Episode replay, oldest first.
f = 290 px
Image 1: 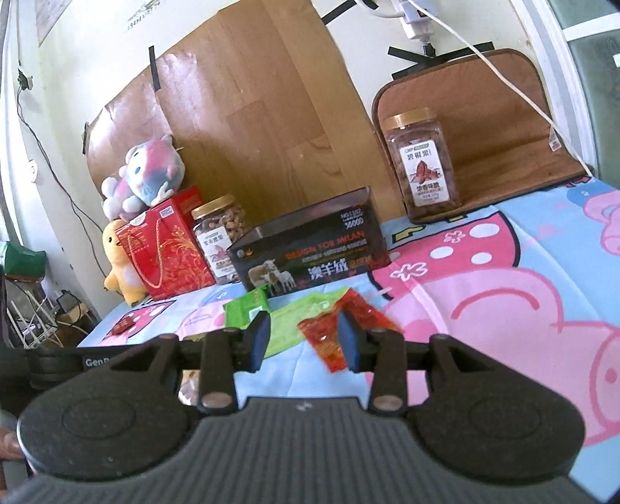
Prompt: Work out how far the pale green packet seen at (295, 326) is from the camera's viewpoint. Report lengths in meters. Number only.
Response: 0.283

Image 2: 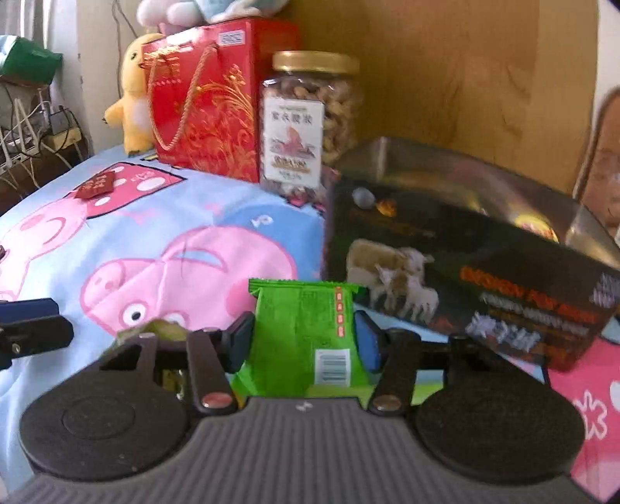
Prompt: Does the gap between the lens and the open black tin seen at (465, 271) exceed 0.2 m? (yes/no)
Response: No.

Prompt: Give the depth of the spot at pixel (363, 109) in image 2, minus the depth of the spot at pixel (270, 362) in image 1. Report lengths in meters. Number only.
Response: 0.087

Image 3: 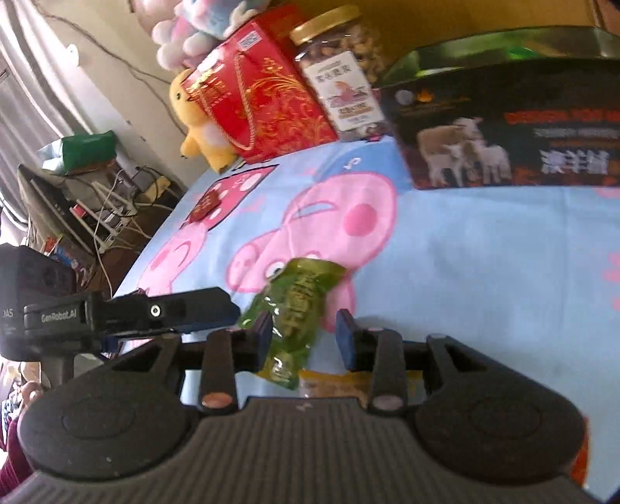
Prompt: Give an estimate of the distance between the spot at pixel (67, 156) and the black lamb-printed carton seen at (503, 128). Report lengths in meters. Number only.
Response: 0.877

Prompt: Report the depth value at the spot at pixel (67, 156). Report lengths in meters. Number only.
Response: 0.552

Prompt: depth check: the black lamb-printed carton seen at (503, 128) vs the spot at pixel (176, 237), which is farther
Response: spot at pixel (176, 237)

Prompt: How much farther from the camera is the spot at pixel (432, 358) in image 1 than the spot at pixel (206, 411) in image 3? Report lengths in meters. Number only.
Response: 0.026

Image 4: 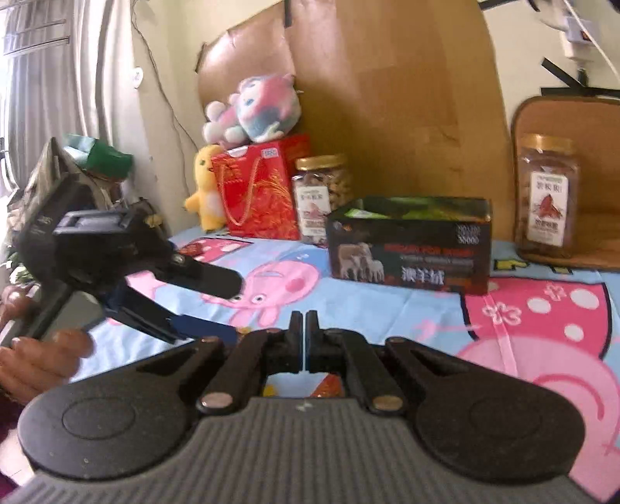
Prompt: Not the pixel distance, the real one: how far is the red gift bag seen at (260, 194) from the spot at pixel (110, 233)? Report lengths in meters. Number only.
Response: 0.441

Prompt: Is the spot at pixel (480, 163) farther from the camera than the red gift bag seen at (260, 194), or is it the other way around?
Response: red gift bag seen at (260, 194)

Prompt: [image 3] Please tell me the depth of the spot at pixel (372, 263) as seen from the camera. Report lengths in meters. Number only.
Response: 0.176

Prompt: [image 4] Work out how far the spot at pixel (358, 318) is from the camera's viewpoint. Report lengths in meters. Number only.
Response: 0.279

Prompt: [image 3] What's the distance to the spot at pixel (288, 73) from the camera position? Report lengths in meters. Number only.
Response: 0.294

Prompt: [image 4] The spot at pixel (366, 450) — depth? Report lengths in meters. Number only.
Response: 0.039

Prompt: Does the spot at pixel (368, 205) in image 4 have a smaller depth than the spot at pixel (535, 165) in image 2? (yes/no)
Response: No.

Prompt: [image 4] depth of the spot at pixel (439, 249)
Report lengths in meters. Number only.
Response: 0.273

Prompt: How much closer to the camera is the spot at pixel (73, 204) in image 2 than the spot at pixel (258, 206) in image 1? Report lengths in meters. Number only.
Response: 0.317

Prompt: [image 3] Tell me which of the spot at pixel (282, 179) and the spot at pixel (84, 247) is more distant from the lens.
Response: spot at pixel (84, 247)

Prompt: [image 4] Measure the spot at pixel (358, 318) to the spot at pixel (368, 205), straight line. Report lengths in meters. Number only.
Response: 0.199

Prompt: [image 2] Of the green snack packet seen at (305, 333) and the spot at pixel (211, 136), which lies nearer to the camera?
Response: green snack packet seen at (305, 333)

